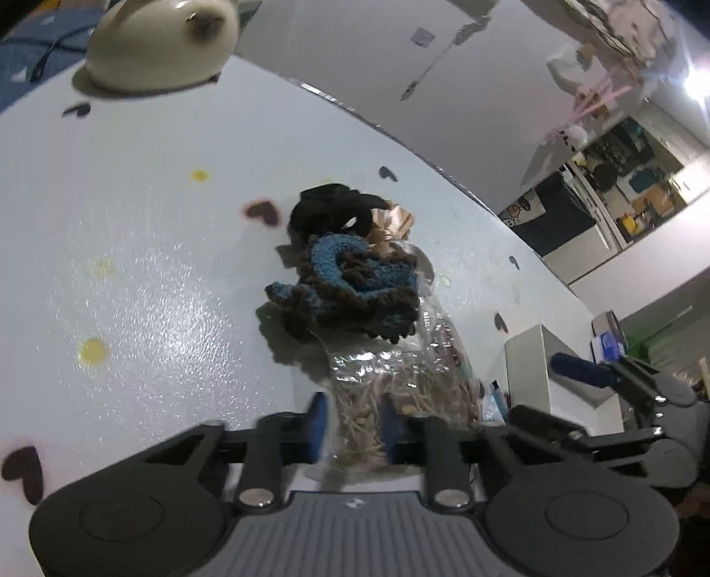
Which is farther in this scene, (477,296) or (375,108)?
(375,108)

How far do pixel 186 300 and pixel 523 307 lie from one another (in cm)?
42.9

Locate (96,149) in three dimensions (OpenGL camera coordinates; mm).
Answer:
(-203, 138, -174)

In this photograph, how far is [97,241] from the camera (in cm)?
15.7

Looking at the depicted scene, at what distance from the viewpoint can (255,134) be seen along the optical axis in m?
0.279

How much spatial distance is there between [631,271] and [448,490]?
2204mm

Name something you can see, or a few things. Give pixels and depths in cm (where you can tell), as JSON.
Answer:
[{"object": "peach satin scrunchie", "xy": [395, 222], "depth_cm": 27.8}, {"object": "cream cat-shaped ornament", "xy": [160, 45]}, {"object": "black scrunchie", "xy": [328, 213], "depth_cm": 22.8}]

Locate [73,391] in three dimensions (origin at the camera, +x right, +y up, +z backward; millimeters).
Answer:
(-143, -34, -122)

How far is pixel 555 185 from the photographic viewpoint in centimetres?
107.5

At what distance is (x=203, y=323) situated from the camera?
0.595 ft

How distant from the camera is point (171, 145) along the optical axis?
21.7cm

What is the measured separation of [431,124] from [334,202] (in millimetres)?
946

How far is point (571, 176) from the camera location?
6.902 ft

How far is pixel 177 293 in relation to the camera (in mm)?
179

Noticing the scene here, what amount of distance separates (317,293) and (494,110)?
1.060m

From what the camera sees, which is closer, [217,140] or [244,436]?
[244,436]

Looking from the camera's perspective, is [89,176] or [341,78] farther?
[341,78]

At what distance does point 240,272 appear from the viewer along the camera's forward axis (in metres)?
0.210
